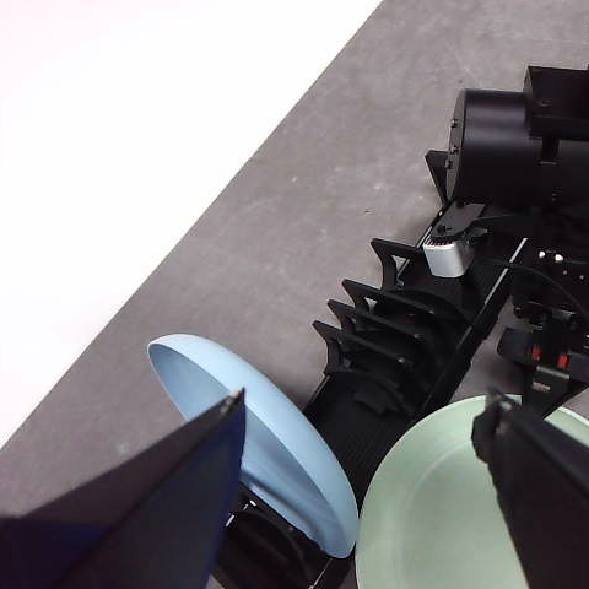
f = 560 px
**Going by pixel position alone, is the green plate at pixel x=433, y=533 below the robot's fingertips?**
yes

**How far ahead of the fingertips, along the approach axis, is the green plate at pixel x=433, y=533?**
around 20.9 cm

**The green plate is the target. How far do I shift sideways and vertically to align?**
5.0 cm right; 23.6 cm down

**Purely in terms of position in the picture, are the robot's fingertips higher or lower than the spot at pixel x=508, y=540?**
higher

